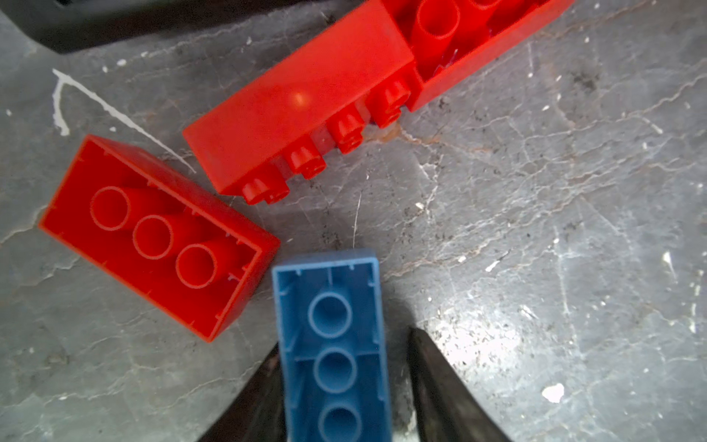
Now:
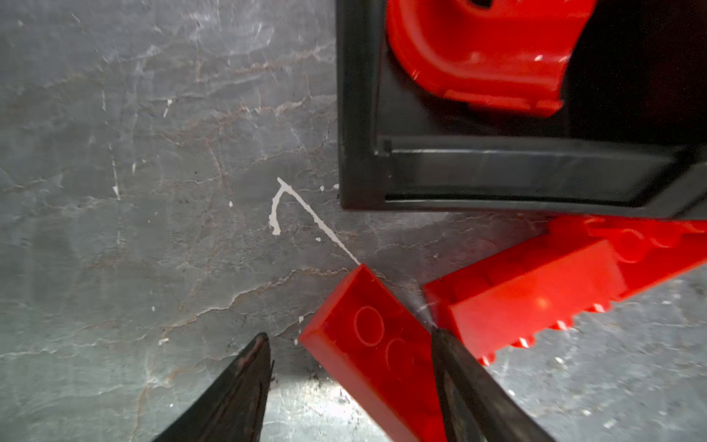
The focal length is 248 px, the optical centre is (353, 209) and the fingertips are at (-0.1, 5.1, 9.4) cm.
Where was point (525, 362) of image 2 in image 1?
[378, 216]
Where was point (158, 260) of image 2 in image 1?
out of view
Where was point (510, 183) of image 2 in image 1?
out of view
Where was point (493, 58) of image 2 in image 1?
out of view
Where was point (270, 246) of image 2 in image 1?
[61, 150]
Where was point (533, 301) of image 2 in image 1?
[287, 100]
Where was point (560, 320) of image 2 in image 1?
[336, 121]
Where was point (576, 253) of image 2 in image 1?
[337, 25]
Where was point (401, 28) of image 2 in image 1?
out of view
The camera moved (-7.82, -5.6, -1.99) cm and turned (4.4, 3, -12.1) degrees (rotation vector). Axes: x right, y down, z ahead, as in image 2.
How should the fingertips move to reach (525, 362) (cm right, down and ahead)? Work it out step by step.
Same point in image 1: (378, 216)
Lens distortion: small
Without the rotation = (378, 216) rotated by (-4.4, -3, 12.1) degrees = (361, 239)
Shift in x = 361 − 525 = -164 px
Pixels from centre = 361 − 353 = 8 px
Depth = (focal length × move right − pixels from centre × move ahead) ÷ shift = (248 × (-7.82) − 8 × (-1.99)) ÷ (-164) = (-1939.36 − (-15.92)) ÷ (-164) = -1923.44 ÷ (-164) = 11.7 cm
Right of the camera ≈ 8.1 cm
Down from the camera ≈ 6.8 cm
From the fingertips = (right, down, depth) − fingertips = (8.1, 6.8, 11.7) − (-0.1, 5.1, 9.4) = (8.2, 1.7, 2.3) cm
Would the fingertips close on that exact spot? no
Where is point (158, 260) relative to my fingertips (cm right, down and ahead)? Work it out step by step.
Same point in image 1: out of view, so can't triangulate
Depth ≈ 11.5 cm
Right of the camera ≈ -9.1 cm
Down from the camera ≈ 2.2 cm
From the fingertips = (right, down, depth) − fingertips = (-9.1, 2.2, 11.5) − (-0.1, 5.1, 9.4) = (-9.0, -2.9, 2.1) cm
Would the fingertips close on that exact spot? no
